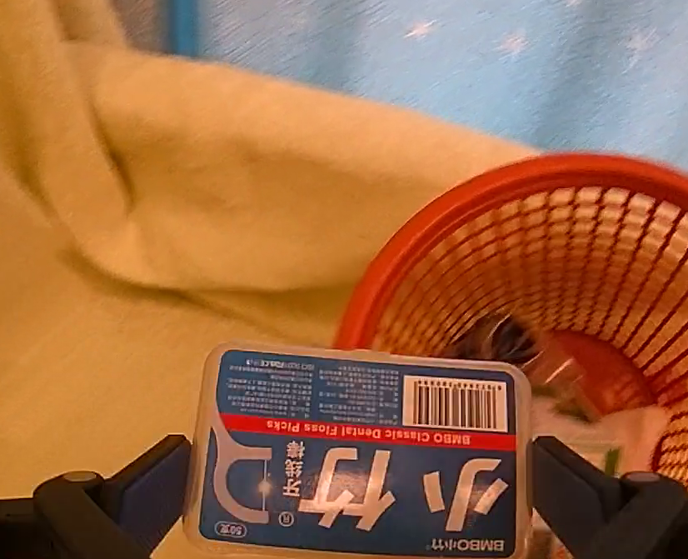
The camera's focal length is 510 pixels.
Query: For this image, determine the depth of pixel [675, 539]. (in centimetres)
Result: 7.0 cm
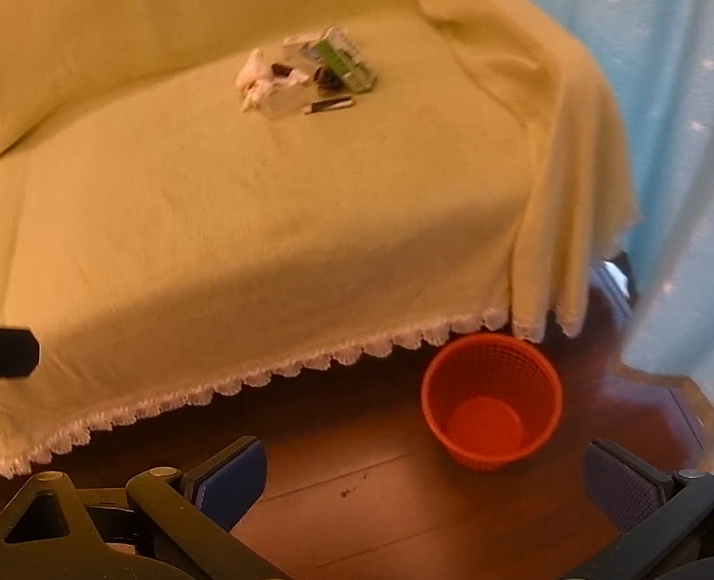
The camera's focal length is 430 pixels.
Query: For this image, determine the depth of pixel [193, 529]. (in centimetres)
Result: 7.1 cm
